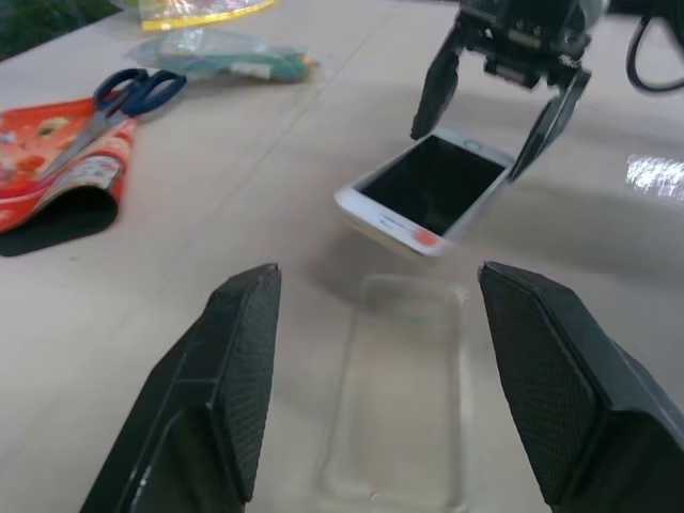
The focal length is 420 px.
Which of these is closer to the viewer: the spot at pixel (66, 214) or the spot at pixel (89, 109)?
spot at pixel (66, 214)
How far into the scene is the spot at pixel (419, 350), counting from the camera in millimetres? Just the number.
205
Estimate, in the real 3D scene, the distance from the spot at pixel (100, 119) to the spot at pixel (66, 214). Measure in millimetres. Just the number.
120
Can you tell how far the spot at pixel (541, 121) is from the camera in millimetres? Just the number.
250
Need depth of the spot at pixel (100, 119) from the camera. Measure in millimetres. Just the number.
352
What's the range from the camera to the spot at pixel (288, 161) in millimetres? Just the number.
327
